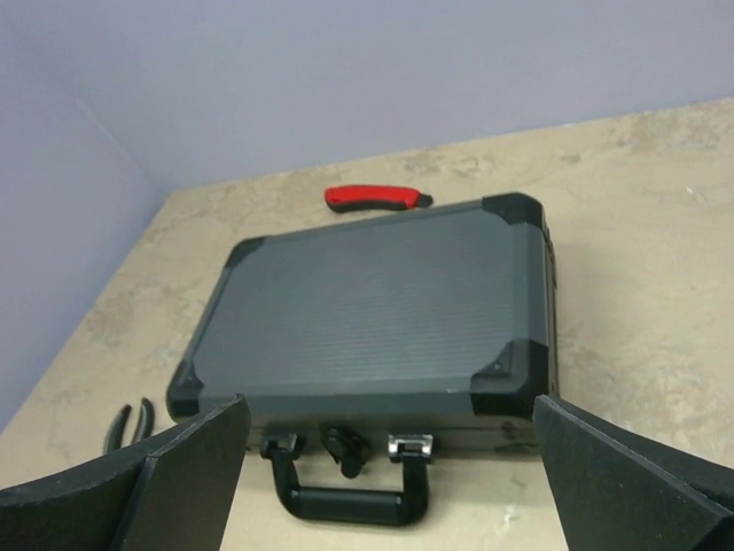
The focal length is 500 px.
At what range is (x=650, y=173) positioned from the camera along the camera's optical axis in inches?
19.97

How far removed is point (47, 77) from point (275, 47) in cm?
38.7

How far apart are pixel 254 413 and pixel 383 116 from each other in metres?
0.454

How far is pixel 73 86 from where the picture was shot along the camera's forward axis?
0.810 m

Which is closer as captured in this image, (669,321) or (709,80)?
(669,321)

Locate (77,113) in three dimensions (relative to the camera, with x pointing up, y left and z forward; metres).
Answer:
(0.259, 0.461, 0.821)

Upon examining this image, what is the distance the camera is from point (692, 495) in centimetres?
6.6

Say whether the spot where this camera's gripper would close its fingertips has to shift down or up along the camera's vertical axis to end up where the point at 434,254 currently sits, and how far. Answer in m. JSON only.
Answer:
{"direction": "up", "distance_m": 0.056}

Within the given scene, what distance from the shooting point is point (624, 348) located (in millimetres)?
402

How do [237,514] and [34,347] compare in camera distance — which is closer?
[237,514]

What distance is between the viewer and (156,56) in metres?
0.726

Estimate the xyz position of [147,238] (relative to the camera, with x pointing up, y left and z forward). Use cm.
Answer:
(6.3, 37.1, 86.7)

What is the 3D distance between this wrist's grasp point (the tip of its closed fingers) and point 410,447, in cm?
25.0

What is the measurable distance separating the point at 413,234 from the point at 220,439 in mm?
346

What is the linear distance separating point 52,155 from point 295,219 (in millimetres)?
393

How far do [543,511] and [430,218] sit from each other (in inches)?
10.09

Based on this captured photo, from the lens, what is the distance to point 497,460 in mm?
388

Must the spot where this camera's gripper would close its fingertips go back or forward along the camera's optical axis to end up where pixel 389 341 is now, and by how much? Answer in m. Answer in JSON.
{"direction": "forward", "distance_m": 0.237}

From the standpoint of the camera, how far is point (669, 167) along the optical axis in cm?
50.3

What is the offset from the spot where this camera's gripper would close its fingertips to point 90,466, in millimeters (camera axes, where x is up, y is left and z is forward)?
(3, 57, -54)

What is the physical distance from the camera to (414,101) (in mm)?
662

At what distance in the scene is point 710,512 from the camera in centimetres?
6.2

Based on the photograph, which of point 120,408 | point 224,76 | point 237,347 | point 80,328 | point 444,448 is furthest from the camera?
point 80,328

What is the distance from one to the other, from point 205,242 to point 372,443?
486mm

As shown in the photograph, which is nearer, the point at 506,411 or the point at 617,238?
the point at 506,411

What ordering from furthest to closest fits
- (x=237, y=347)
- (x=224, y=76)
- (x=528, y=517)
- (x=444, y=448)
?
1. (x=224, y=76)
2. (x=237, y=347)
3. (x=444, y=448)
4. (x=528, y=517)

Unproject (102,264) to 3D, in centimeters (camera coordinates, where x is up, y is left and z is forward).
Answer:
(1.8, 43.2, 84.1)
